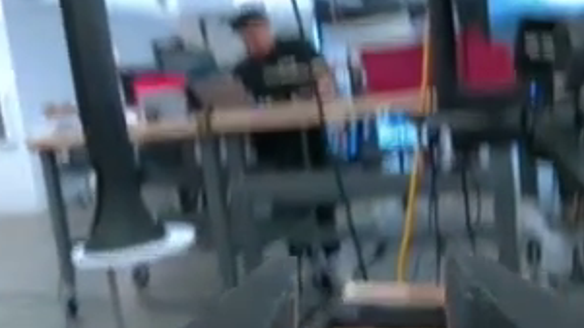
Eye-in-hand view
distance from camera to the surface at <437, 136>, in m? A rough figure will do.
approximately 1.20m
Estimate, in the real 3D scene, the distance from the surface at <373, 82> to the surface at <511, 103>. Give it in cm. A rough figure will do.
approximately 124cm
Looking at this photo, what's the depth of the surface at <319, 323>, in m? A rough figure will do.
approximately 0.83m
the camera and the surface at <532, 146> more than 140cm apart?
no
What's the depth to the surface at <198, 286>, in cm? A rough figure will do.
approximately 375cm
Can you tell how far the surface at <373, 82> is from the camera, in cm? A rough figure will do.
approximately 230cm
